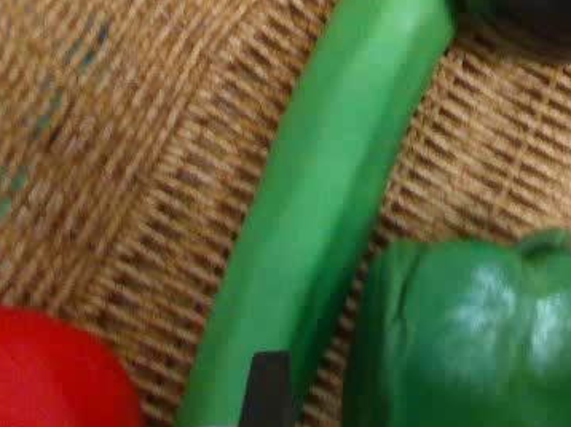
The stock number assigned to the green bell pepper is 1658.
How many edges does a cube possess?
A cube possesses twelve edges.
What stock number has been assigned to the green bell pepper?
1658
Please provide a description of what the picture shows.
The picture shows a close view of a long light-green vegetable, a green bell pepper, part of a smooth red object and part of a dark object on a brown woven surface, with a black gripper tip at the bottom edge.
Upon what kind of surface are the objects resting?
A brown woven surface
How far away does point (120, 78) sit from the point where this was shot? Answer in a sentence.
Its depth is about 250 mm.
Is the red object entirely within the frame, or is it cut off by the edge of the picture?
Cut off by the edge
